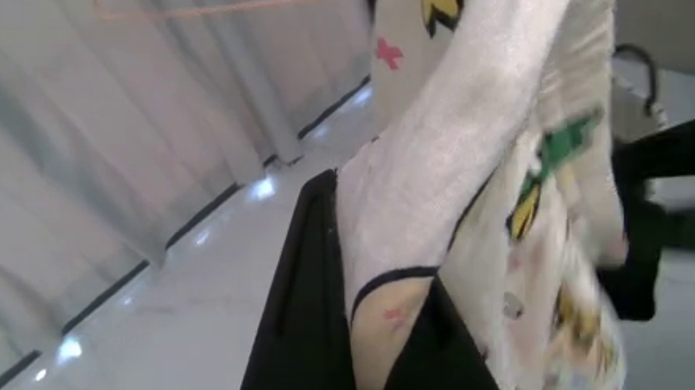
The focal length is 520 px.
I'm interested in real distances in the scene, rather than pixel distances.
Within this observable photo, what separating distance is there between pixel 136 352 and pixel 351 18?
1208mm

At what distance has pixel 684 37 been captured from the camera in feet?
4.737

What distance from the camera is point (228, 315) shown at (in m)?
1.377

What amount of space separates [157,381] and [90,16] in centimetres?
92.9

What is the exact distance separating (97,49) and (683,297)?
4.701ft

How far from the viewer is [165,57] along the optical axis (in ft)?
4.283

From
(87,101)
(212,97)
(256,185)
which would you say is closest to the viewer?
(87,101)

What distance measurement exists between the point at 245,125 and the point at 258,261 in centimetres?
41.1

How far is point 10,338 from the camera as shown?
4.412ft

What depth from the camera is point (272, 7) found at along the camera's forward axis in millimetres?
1441

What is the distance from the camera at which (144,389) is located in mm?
1293

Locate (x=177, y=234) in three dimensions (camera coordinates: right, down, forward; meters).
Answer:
(-0.538, 0.125, 1.575)

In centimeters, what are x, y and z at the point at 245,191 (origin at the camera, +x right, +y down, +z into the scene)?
(-33.3, -1.0, 164.0)

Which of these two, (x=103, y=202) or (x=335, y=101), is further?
(x=335, y=101)

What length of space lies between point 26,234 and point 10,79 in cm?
42.2

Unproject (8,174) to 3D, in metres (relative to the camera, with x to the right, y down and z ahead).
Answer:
(-0.830, -0.051, 1.173)

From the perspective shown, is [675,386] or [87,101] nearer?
[675,386]

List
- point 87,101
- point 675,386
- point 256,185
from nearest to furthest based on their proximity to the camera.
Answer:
point 675,386
point 87,101
point 256,185

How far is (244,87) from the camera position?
4.757 feet

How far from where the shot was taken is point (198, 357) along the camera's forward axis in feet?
4.313

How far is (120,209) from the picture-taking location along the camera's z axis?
1.425 m

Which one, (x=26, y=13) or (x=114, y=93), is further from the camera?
(x=114, y=93)

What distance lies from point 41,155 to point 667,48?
1689 millimetres
